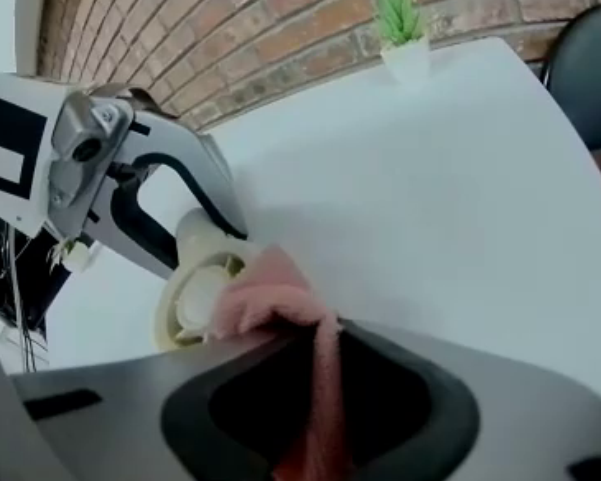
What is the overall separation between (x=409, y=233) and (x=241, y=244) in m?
0.097

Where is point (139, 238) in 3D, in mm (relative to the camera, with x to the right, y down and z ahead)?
(-119, 2, 171)

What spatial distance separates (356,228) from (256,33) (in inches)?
16.52

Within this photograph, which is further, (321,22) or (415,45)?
(321,22)

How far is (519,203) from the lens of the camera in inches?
4.12

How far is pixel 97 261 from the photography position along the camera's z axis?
407 millimetres

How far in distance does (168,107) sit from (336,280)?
28.64 inches

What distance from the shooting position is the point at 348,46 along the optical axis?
1.033 ft

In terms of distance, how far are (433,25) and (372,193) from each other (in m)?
0.301

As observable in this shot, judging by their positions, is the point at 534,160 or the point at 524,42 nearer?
the point at 534,160

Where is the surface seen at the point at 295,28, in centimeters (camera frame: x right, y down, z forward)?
(-1.6, -34.3, 31.8)

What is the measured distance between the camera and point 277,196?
23.3 centimetres

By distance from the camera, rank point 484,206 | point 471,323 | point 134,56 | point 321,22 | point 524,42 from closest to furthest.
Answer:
point 471,323 < point 484,206 < point 524,42 < point 321,22 < point 134,56

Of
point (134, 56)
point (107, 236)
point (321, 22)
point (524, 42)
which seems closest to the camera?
point (107, 236)

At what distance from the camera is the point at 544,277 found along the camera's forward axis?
8.2 centimetres

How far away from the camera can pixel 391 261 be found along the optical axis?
0.134 meters

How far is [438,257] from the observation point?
11.9 cm

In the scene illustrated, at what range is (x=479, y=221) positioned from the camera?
0.375ft

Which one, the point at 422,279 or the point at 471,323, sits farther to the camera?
the point at 422,279

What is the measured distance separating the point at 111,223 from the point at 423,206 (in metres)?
0.213

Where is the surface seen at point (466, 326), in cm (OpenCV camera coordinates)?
(7.0, 4.0, 9.4)

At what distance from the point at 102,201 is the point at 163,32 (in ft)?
1.711

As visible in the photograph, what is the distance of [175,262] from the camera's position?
0.183 metres
